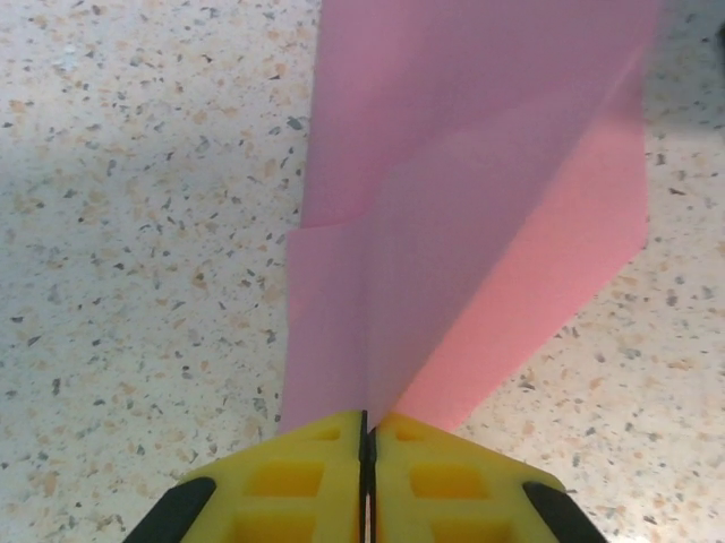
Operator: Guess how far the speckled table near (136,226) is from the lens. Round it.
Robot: Somewhere near 12 centimetres.
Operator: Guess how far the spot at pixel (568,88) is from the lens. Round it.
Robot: Somewhere near 13 centimetres.
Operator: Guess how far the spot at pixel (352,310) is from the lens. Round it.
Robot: Somewhere near 12 centimetres.
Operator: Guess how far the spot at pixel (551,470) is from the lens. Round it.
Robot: Somewhere near 11 centimetres.
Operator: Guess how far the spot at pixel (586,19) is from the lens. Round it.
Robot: Somewhere near 13 centimetres.
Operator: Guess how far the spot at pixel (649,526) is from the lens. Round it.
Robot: Somewhere near 11 centimetres.
